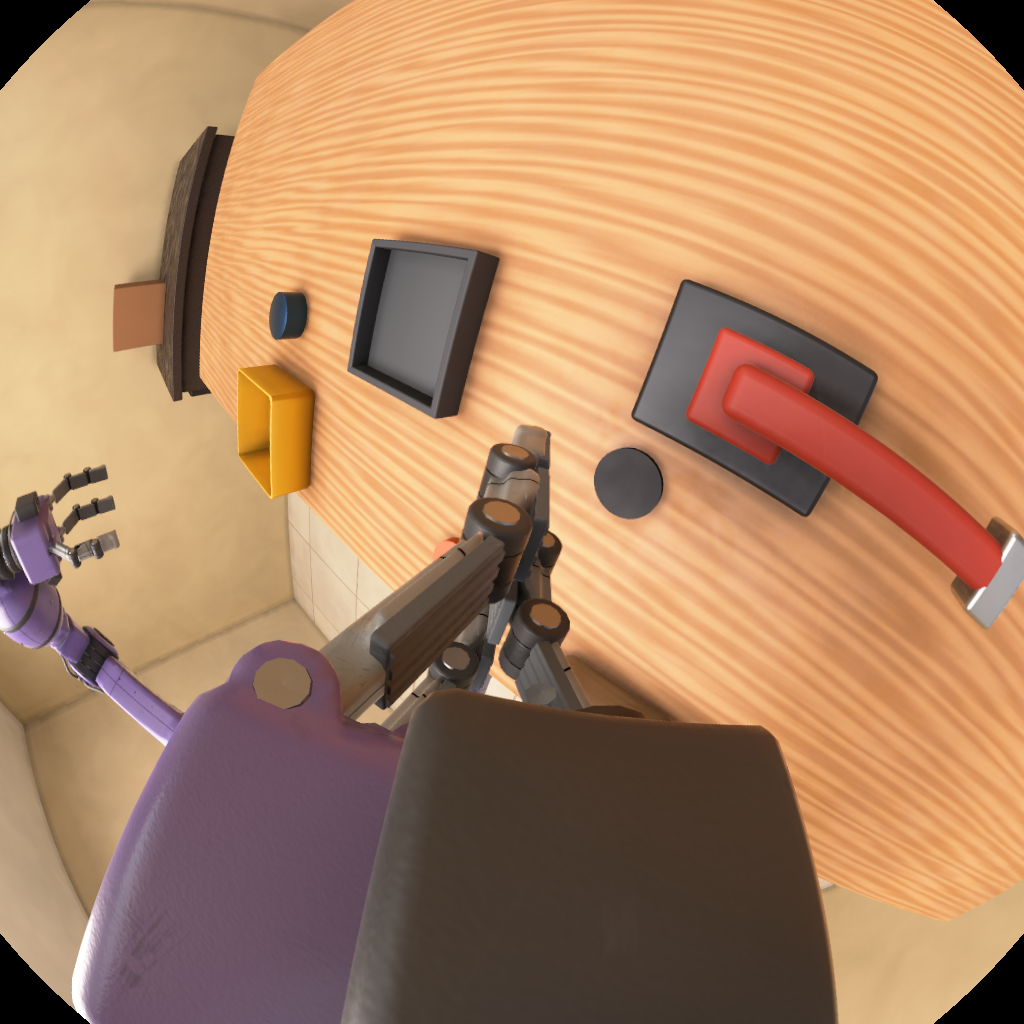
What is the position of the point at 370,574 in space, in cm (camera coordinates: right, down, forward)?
(-75.2, 33.2, 201.7)

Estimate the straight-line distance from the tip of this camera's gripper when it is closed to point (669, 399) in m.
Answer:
0.122

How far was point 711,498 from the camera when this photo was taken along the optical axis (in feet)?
0.750

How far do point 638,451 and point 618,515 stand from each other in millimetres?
47

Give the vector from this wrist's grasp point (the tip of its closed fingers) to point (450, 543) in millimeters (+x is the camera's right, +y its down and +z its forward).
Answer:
(-56, 22, 208)

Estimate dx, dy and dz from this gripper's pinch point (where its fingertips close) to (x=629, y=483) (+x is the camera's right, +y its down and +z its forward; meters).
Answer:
(0.077, -0.025, 0.100)

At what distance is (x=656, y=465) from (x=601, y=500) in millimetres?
47

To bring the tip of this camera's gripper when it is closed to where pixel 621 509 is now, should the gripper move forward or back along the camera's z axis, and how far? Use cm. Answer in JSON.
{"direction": "forward", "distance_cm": 10.8}

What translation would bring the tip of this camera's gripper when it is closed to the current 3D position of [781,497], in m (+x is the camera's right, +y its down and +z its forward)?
(0.145, -0.014, 0.027)

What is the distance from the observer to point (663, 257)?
19.9 centimetres

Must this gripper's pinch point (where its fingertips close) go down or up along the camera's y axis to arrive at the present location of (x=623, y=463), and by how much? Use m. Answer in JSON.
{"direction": "up", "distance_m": 0.038}

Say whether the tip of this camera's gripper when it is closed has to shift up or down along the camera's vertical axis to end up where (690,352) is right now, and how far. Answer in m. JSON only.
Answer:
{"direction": "up", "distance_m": 0.093}

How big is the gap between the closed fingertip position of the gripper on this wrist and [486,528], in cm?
7.2

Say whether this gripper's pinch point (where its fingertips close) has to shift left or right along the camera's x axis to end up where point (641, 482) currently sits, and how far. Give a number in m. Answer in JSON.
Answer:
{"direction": "right", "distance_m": 0.084}

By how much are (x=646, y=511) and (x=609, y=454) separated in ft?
0.147

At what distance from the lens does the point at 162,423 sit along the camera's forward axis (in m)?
1.473

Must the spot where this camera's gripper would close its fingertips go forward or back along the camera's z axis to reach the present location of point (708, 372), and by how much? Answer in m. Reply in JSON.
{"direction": "back", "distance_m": 0.031}

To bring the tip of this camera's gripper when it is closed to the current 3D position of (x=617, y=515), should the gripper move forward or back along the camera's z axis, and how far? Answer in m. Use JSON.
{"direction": "forward", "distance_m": 0.111}

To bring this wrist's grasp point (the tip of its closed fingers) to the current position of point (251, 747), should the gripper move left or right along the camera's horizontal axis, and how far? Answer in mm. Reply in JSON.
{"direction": "left", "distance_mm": 27}

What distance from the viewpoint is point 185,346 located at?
993 mm
